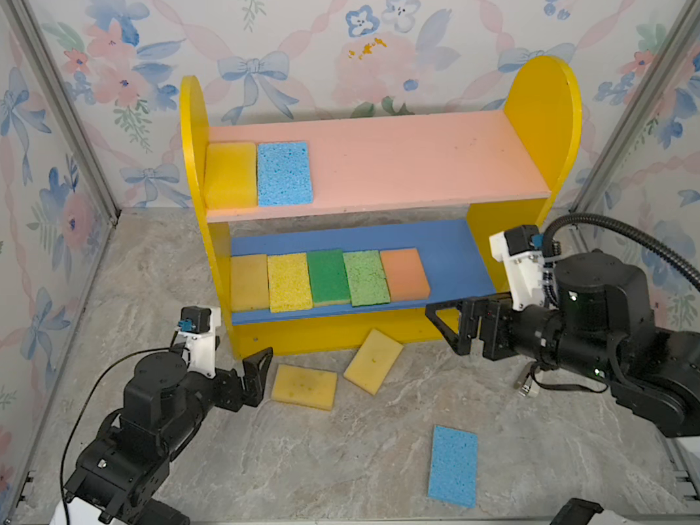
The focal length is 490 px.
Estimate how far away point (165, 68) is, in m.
0.980
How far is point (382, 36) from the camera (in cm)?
93.3
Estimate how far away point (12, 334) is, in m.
0.861
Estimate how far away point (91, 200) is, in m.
1.184
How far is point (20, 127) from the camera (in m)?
0.906
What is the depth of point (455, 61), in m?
0.970
